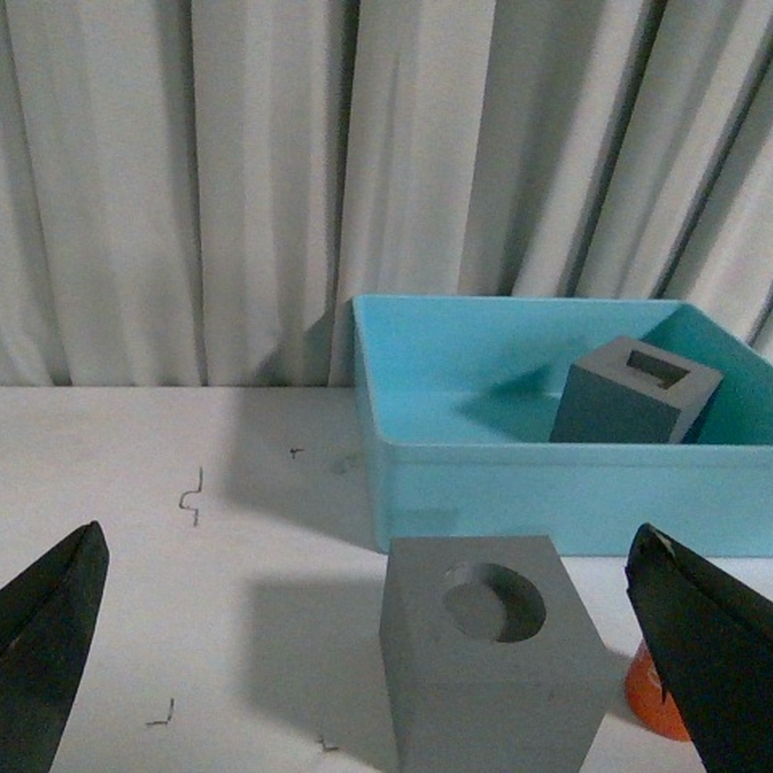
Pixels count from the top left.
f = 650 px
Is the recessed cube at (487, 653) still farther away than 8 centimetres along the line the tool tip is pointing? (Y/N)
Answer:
Y
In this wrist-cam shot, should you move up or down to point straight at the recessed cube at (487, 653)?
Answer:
down
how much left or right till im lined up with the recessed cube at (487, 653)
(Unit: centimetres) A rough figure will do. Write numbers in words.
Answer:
right by eight centimetres
